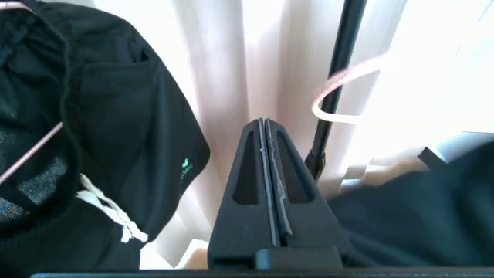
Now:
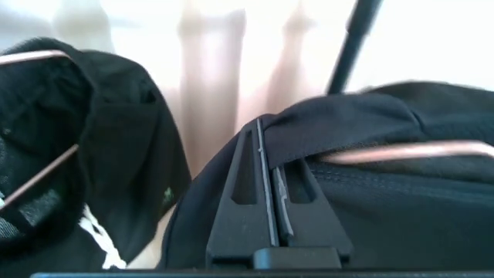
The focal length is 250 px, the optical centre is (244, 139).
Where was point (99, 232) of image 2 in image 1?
[108, 205]
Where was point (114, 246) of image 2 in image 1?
[130, 219]
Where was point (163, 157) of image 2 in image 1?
[171, 125]
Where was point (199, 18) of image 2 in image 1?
out of view
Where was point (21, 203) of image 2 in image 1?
[20, 182]
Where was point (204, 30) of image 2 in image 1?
out of view
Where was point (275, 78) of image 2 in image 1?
[284, 25]
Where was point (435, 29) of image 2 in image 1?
out of view
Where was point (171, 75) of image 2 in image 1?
[170, 38]
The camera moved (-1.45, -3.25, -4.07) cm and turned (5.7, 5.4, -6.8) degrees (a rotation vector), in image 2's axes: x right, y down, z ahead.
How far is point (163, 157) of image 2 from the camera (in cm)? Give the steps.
Same point in image 1: (171, 125)
Lens distortion: small
Without the rotation = (171, 125) rotated by (-5.7, -5.4, 6.8) degrees = (146, 140)
Parallax in x = 146 − 163 = -17 px
Pixels from centre = 146 − 244 = -98 px
Depth = (focal length × move right − pixels from centre × move ahead) / parallax = (250 × (-1.45) − (-98) × (-4.07)) / (-17) = (-362.5 − 398.86) / (-17) = -761.36 / (-17) = 44.8 cm
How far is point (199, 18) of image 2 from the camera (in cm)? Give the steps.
Same point in image 1: out of view, so can't triangulate
Depth by eye ≈ 50.1 cm
